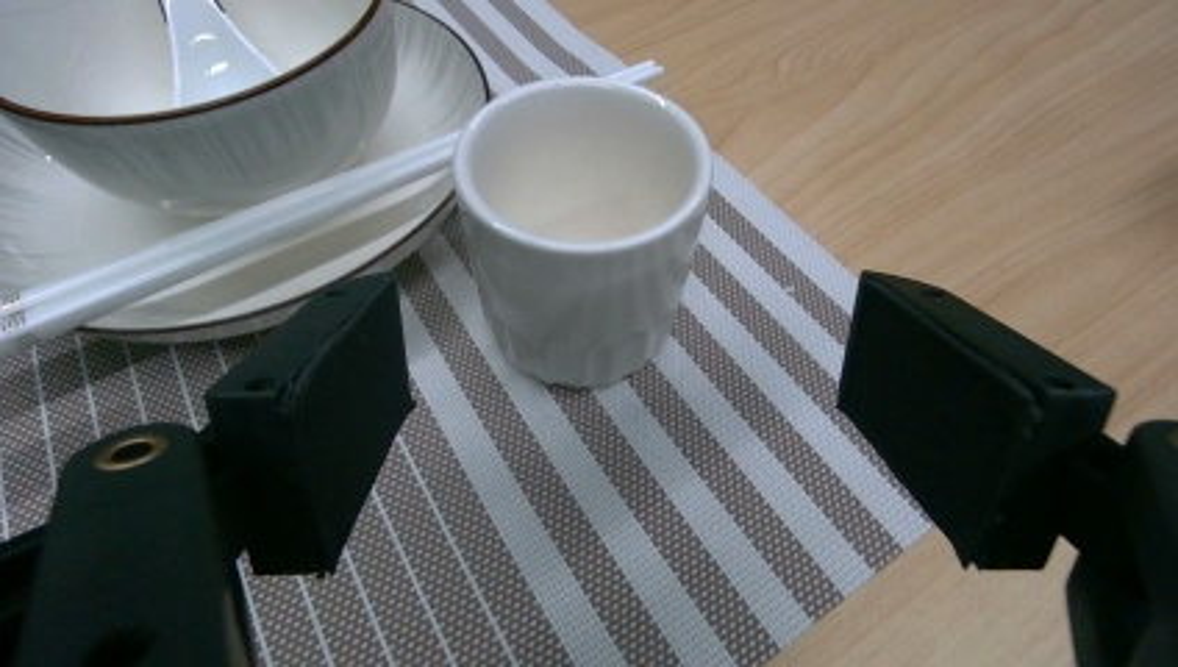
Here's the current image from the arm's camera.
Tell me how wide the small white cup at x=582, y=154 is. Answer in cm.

5.6 centimeters

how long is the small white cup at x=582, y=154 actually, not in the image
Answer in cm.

8.6 centimeters

